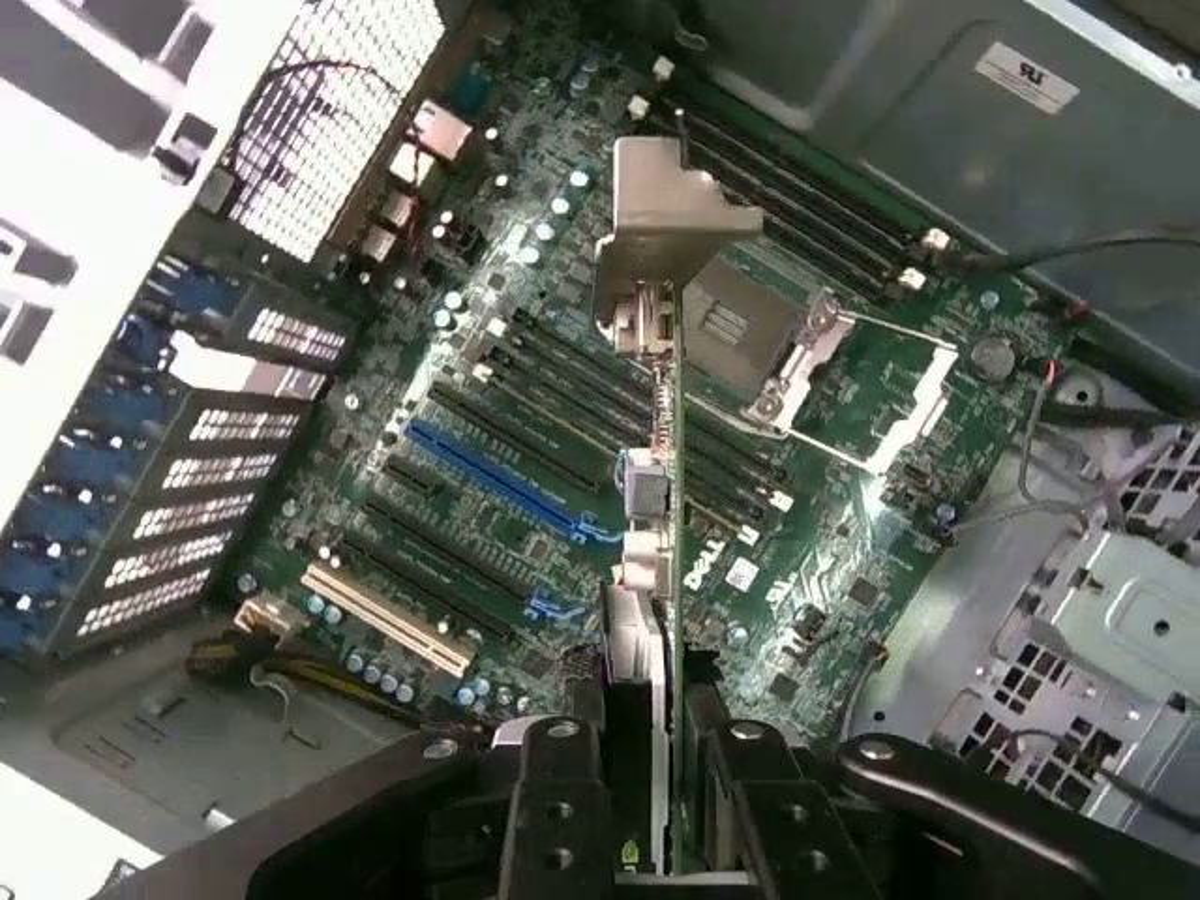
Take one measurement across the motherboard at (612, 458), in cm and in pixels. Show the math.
Real span ≈ 30.5 cm
Edges: (464, 708), (801, 141)
Span in pixels = √((801 − 464)² + (708 − 141)²) = 660 px
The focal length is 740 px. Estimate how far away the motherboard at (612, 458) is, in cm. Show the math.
Distance from the camera = focal length × real span / span in pixels = 740 × 30.5 / 660 = 34.2 cm
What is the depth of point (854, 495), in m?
0.344
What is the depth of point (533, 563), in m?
0.347
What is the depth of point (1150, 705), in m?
0.274
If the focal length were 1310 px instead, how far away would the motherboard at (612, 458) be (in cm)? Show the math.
Distance from the camera = focal length × real span / span in pixels = 1310 × 30.5 / 660 = 60.5 cm
